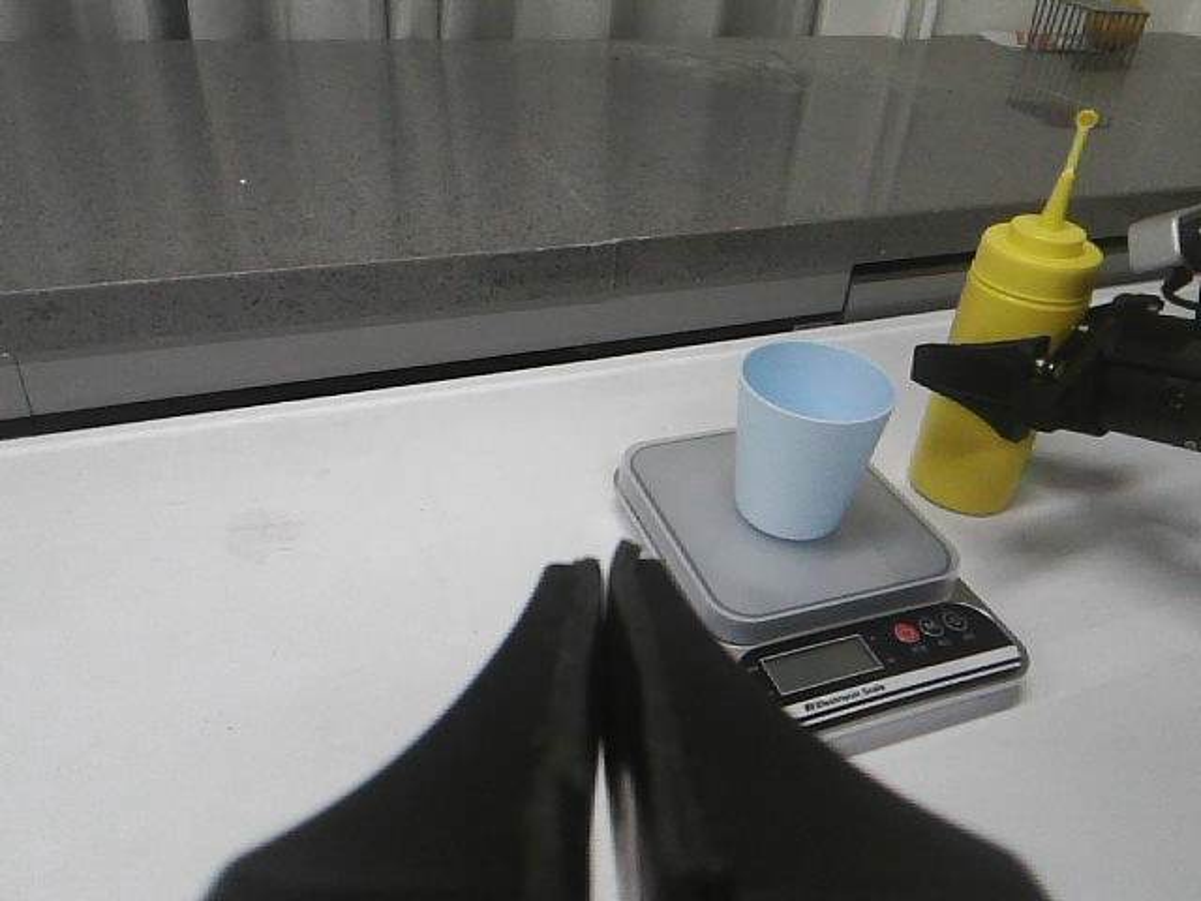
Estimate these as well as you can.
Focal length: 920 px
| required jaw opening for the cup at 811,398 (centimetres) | 6 |
